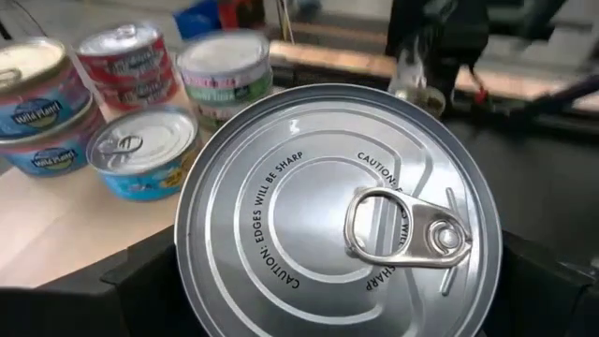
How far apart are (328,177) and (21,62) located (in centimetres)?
28.1

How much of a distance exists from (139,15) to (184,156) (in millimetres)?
3686

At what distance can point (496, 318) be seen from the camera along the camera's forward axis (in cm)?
8.0

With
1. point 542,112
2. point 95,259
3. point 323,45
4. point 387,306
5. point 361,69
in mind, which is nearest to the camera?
point 387,306

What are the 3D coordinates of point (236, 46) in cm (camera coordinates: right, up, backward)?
(-6.2, 11.7, -28.3)

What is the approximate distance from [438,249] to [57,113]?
286mm

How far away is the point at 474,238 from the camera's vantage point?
7.8 cm

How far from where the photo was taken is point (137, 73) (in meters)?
0.300

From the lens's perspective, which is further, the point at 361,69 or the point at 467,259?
the point at 361,69

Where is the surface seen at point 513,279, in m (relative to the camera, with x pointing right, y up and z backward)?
(0.053, -0.027, -0.075)

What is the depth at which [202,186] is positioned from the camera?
8.8 centimetres

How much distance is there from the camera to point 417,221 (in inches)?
3.05

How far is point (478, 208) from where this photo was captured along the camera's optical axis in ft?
0.263

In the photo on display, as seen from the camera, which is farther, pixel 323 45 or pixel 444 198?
pixel 323 45

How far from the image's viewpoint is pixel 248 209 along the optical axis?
8.6 centimetres

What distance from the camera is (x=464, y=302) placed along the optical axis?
75mm

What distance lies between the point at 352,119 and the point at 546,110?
0.539 metres
